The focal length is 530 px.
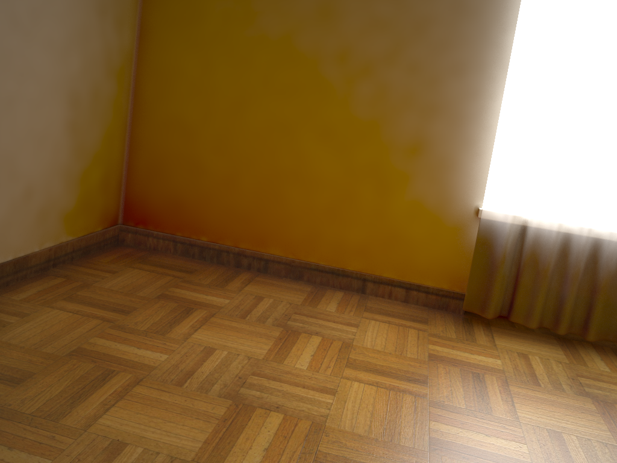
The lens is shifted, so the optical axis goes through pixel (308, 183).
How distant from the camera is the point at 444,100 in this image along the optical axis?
226 centimetres

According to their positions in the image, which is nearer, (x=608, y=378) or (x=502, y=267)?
(x=608, y=378)

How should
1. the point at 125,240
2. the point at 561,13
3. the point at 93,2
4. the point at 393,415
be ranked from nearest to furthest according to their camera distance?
the point at 393,415
the point at 561,13
the point at 93,2
the point at 125,240

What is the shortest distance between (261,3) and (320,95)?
489 millimetres

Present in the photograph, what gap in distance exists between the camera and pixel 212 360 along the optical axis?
5.35ft

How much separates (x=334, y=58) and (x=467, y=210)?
2.86 ft

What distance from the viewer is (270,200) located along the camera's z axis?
8.11 feet

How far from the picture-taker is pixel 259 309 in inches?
81.7

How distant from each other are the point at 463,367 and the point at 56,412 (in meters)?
1.26

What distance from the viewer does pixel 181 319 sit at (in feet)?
6.18

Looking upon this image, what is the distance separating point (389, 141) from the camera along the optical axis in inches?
91.5

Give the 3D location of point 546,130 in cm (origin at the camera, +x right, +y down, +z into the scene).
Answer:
(95, -21, 214)

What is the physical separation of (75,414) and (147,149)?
4.93 ft

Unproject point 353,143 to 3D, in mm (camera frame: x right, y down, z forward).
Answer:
(202, -176, 2358)

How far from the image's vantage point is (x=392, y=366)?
1757 millimetres

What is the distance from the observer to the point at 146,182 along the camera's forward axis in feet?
8.53

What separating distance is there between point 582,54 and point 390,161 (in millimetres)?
850

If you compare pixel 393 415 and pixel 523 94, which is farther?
pixel 523 94

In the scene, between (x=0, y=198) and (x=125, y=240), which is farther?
(x=125, y=240)

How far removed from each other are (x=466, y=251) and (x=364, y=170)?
56 centimetres

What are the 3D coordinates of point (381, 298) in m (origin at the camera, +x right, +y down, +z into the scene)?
(0.33, 0.52, 2.39)

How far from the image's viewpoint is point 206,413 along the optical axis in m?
1.36

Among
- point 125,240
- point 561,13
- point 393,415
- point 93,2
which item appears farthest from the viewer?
point 125,240
